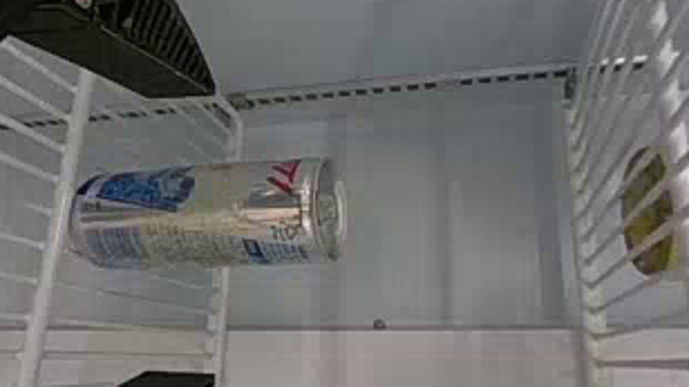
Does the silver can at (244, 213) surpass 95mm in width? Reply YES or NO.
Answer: NO
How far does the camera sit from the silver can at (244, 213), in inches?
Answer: 9in or so.
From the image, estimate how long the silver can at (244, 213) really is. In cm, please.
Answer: My estimate is 14cm.
